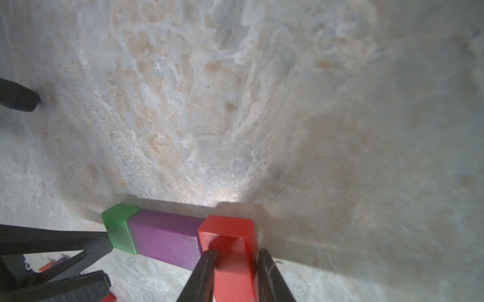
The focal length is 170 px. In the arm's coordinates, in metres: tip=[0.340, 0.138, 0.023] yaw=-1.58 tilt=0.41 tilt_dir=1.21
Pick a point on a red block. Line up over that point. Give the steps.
Red block: at (225, 234)
Going straight down, the gripper lands at: (236, 255)
Offset right in the picture ≈ -0.004 m
Offset up in the picture ≈ 0.017 m
Picture right, in the arm's axes = (cos(yaw), sin(yaw)) = (cos(-1.58), sin(-1.58)) = (-0.009, -1.000)
Picture up, in the arm's axes = (-sin(yaw), cos(yaw)) = (1.000, -0.009)
Move = offset right · picture right + offset up · picture up = -0.004 · (-0.009, -1.000) + 0.017 · (1.000, -0.009) = (0.017, 0.004) m
Goal = tip + move = (0.340, 0.138) + (0.017, 0.004) = (0.357, 0.142) m
Distance to move = √(0.017² + 0.004²) = 0.017 m
Lined up before moving (within 0.02 m)? 0.017 < 0.02, so yes
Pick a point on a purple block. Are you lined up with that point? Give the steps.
Purple block: at (165, 233)
Going straight down, the gripper lands at: (236, 255)
Offset right in the picture ≈ -0.046 m
Offset up in the picture ≈ 0.003 m
Picture right, in the arm's axes = (cos(yaw), sin(yaw)) = (cos(-1.58), sin(-1.58)) = (-0.009, -1.000)
Picture up, in the arm's axes = (-sin(yaw), cos(yaw)) = (1.000, -0.009)
Move = offset right · picture right + offset up · picture up = -0.046 · (-0.009, -1.000) + 0.003 · (1.000, -0.009) = (0.003, 0.046) m
Goal = tip + move = (0.340, 0.138) + (0.003, 0.046) = (0.343, 0.184) m
Distance to move = √(0.003² + 0.046²) = 0.046 m
Lined up (within 0.02 m)? 0.046 ≥ 0.02, so no
